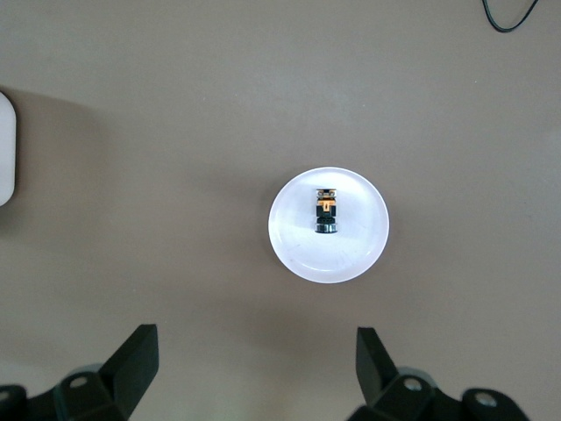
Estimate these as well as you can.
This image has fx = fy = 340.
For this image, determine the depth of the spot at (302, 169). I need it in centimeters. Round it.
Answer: 53
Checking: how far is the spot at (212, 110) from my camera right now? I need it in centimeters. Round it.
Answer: 52
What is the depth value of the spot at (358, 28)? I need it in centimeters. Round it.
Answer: 48
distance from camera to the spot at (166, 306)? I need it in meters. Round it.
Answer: 0.59
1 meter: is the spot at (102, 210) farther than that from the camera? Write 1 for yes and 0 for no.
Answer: 0
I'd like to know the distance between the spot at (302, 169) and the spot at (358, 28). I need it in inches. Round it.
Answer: 8
